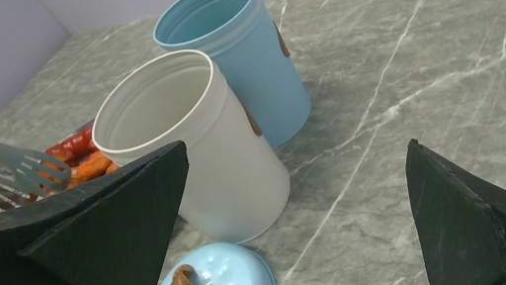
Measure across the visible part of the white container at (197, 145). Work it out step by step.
Physical size ≈ 18.3 cm
Opposite edges: (127, 76), (273, 222)
Apparent size = √((273 - 127)² + (222 - 76)²) = 206 px
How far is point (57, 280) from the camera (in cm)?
7.4
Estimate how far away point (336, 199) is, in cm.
36.0
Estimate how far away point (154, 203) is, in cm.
11.9
